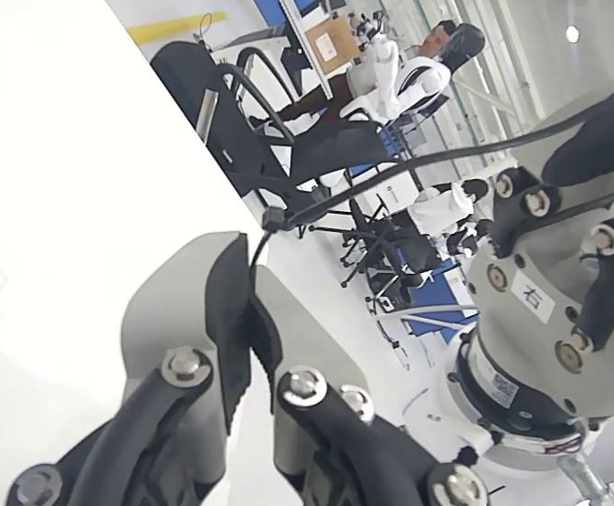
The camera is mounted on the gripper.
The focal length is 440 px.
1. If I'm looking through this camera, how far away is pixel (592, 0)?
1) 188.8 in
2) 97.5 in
1
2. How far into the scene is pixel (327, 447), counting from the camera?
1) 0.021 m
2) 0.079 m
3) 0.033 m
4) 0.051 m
2
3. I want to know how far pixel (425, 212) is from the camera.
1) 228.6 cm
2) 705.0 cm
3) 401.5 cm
3
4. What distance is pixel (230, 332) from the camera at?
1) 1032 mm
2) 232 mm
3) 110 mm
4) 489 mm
3
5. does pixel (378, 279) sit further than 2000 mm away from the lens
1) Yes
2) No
1
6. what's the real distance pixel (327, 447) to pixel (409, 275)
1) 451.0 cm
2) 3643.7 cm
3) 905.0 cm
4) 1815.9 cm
1
